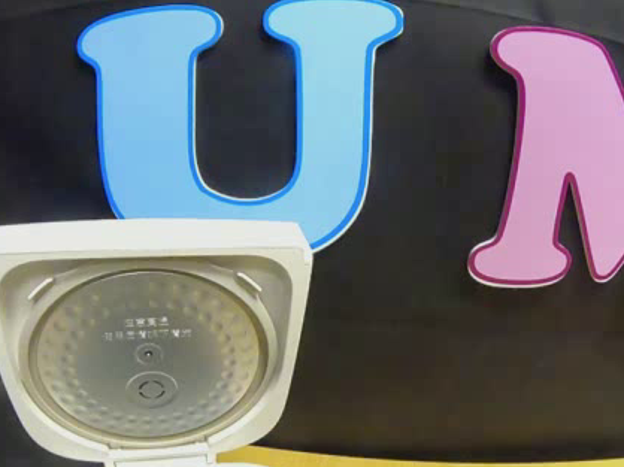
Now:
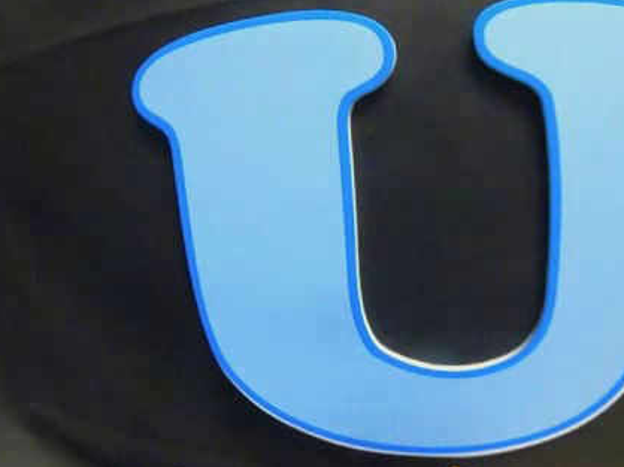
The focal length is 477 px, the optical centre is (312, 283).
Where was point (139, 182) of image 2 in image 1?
[72, 99]
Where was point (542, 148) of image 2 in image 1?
[294, 78]
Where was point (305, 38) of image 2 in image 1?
[177, 19]
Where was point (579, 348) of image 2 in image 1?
[320, 190]
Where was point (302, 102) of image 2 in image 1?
[170, 54]
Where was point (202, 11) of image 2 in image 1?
[122, 0]
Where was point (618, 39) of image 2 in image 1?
[347, 19]
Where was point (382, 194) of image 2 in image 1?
[208, 103]
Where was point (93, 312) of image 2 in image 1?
[28, 186]
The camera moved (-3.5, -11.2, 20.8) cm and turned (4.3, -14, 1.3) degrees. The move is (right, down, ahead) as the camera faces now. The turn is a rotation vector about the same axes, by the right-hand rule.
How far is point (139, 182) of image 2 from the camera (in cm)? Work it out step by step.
Same point in image 1: (72, 99)
Lens distortion: too large to triangulate
Estimated depth: about 30.0 cm
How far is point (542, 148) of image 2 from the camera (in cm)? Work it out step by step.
Same point in image 1: (294, 78)
Lens distortion: too large to triangulate
Estimated depth: about 21.5 cm
